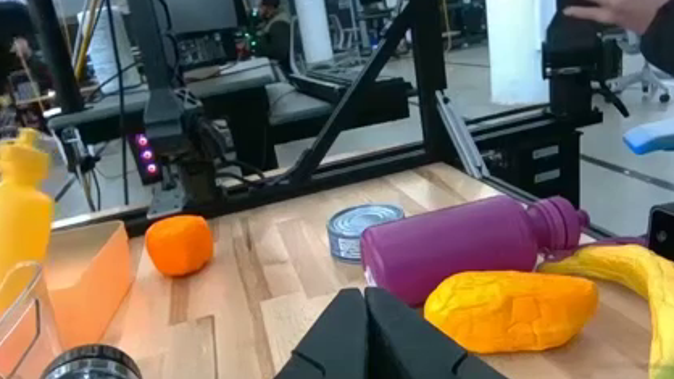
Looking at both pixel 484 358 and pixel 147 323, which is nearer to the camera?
pixel 484 358

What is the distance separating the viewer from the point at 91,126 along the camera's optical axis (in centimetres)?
104.9

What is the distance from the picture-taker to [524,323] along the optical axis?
0.34 m

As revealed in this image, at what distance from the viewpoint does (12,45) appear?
0.45 metres

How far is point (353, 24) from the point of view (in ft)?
13.77

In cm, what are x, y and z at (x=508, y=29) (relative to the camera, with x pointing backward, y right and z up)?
(-368.5, 117.6, 109.3)

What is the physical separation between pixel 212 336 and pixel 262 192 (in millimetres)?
338

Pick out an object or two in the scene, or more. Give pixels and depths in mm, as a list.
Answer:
- bottle (2, 228): 438 mm

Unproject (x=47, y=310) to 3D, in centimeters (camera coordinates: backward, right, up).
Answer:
(-37.1, -21.4, -8.9)

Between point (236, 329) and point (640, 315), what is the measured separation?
318mm

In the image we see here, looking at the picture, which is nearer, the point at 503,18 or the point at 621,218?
the point at 621,218

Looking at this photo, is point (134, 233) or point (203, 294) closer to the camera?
point (203, 294)

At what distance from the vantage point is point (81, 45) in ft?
3.67

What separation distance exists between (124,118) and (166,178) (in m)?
0.25

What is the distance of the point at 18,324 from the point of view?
1.096 ft

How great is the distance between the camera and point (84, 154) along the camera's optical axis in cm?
109.0

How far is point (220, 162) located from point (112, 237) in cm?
29.4

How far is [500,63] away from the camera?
12.358ft
